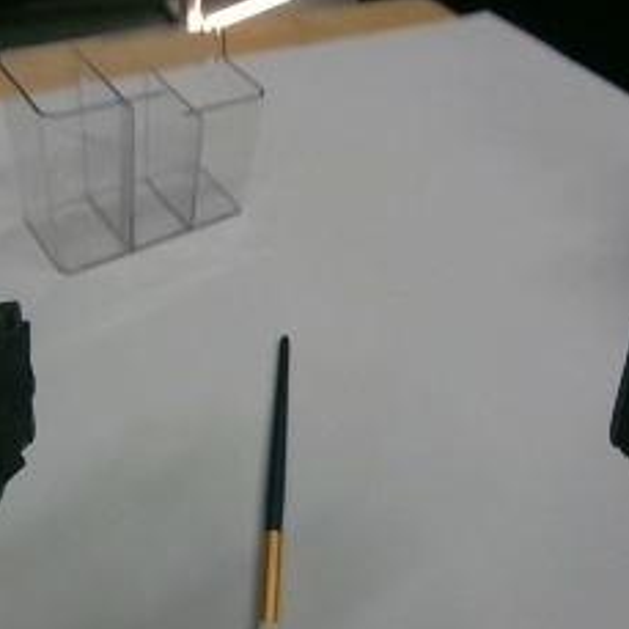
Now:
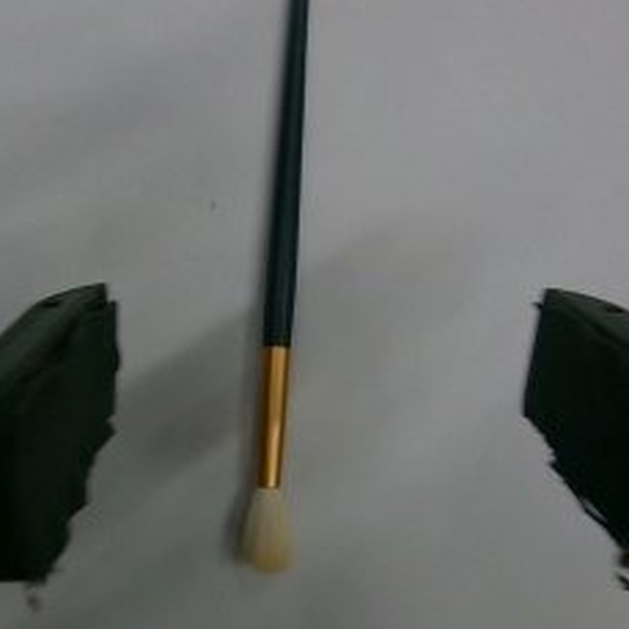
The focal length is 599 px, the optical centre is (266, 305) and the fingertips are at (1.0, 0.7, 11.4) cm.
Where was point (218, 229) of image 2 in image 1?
[237, 469]
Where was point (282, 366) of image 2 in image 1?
[276, 545]
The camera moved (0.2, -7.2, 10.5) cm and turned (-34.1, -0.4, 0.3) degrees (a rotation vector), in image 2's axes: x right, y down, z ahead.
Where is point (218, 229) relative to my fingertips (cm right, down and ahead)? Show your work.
Same point in image 1: (237, 469)
Lens distortion: small
Without the rotation = (237, 469) rotated by (34.1, 0.4, -0.3) degrees = (241, 101)
Parallax in y = 101 - 229 = -128 px
Pixels from centre = 101 - 305 = -204 px
Depth = (focal length * move down - pixels from centre * move ahead) / parallax = (599 * (-7.2) - (-204) * 10.5) / (-128) = (-4312.8 - (-2142)) / (-128) = -2170.8 / (-128) = 17.0 cm
Right of the camera = (x - centre x) * depth / focal length = (218 - 266) * 17.0 / 599 = -1.4 cm
Down from the camera = (y - centre y) * depth / focal length = (229 - 305) * 17.0 / 599 = -2.2 cm
From the fingertips = (right, down, depth) - fingertips = (-1.4, -2.2, 17.0) - (1.0, 0.7, 11.4) = (-2.4, -2.9, 5.6) cm
Between the fingers? no
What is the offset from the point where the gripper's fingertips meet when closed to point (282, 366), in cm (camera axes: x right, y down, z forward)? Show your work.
Same point in image 1: (276, 545)
Lens distortion: small
Without the rotation = (276, 545) rotated by (34.1, 0.4, -0.3) degrees = (280, 175)
Parallax in y = 175 - 366 = -191 px
Pixels from centre = 175 - 305 = -130 px
Depth = (focal length * move down - pixels from centre * move ahead) / parallax = (599 * (-7.2) - (-130) * 10.5) / (-191) = (-4312.8 - (-1365)) / (-191) = -2947.8 / (-191) = 15.4 cm
Right of the camera = (x - centre x) * depth / focal length = (282 - 266) * 15.4 / 599 = 0.4 cm
Down from the camera = (y - centre y) * depth / focal length = (366 - 305) * 15.4 / 599 = 1.6 cm
From the fingertips = (right, down, depth) - fingertips = (0.4, 1.6, 15.4) - (1.0, 0.7, 11.4) = (-0.6, 0.9, 4.0) cm
Between the fingers? no
